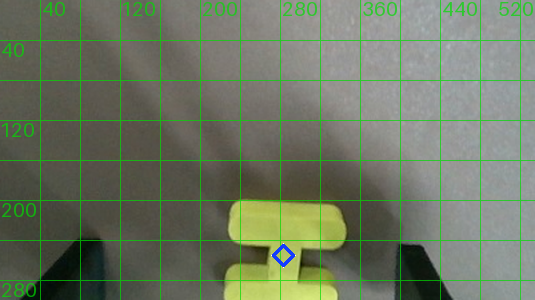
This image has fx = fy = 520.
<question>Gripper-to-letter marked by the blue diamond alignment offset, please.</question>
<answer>Right: 10 millimeters, up: 17 millimeters</answer>
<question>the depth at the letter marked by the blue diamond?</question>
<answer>137 millimeters</answer>
